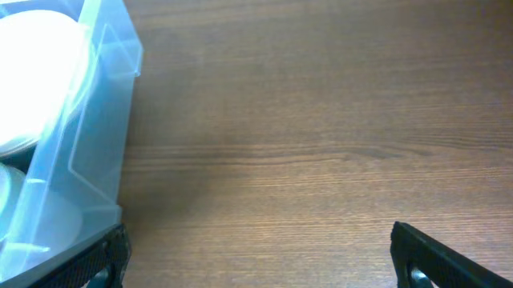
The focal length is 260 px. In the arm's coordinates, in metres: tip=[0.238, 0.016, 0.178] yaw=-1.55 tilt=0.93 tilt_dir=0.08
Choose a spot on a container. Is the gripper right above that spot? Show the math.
Container: at (84, 162)
Where the gripper would land: (268, 269)
Offset right in the picture ≈ -0.175 m
Offset up in the picture ≈ 0.088 m
Picture right, in the arm's axes = (cos(yaw), sin(yaw)) = (cos(-1.55), sin(-1.55)) = (0.021, -1.000)
Picture up, in the arm's axes = (-sin(yaw), cos(yaw)) = (1.000, 0.021)
Move = offset right × picture right + offset up × picture up = -0.175 × (0.021, -1.000) + 0.088 × (1.000, 0.021) = (0.084, 0.177) m
New position = tip + move = (0.238, 0.016) + (0.084, 0.177) = (0.322, 0.193) m
Length of the move = √(0.084² + 0.177²) = 0.196 m
Lined up (within 0.02 m)? 0.196 ≥ 0.02, so no
